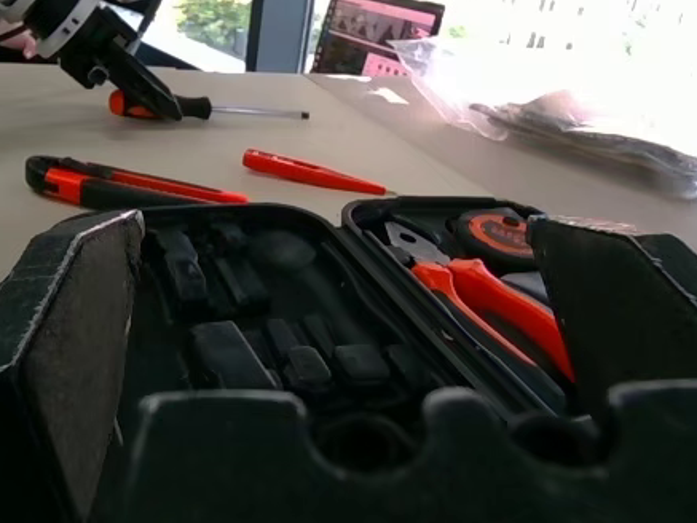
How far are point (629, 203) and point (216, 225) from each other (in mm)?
378

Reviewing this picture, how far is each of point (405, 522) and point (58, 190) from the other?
38.2cm

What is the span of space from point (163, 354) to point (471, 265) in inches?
6.21

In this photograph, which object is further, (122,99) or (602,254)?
(122,99)

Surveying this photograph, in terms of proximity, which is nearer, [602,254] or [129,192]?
[602,254]

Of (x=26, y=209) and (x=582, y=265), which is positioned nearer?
(x=582, y=265)

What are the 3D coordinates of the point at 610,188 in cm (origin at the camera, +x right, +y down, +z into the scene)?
(23.1, -6.5, 57.1)

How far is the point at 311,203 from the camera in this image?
0.441 m

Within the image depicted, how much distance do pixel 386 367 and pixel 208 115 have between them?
0.379m

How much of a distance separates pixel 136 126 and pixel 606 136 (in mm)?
415

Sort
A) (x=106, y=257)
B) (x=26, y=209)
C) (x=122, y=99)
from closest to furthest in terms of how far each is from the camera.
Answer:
(x=106, y=257)
(x=26, y=209)
(x=122, y=99)

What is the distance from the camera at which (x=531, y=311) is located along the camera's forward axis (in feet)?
0.992

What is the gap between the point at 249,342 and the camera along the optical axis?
0.846 feet

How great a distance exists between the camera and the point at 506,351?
27.6 centimetres

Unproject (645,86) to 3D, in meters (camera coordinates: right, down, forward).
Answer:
(0.322, -0.191, 0.695)

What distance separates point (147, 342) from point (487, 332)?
0.146 metres

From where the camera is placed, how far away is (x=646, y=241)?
0.254 ft

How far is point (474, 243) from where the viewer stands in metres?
0.360

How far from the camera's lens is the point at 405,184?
508 mm

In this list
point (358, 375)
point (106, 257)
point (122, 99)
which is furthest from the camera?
point (122, 99)

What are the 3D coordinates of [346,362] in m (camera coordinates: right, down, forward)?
(-0.001, 0.039, 0.251)

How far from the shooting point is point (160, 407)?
5.1 cm

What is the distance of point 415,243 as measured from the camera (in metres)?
0.349
